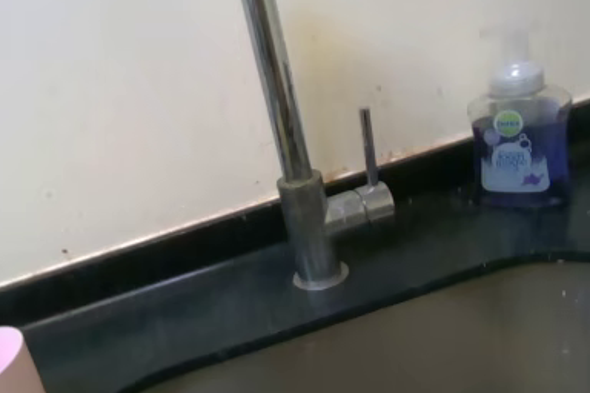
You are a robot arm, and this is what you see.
depth of the faucet @ [272, 115]
Tell me briefly. -> Roughly 37.1 centimeters from the viewpoint.
How long is the soap bottle @ [521, 138]? Tell me briefly. -> That's around 14.4 centimeters.
Give the depth of the soap bottle @ [521, 138] relative to the camera. Tell me briefly. -> It's 41.0 centimeters away.
Can you tell how far the tap @ [268, 69] is from the camera? Tell me briefly. -> The depth is 35.6 centimeters.
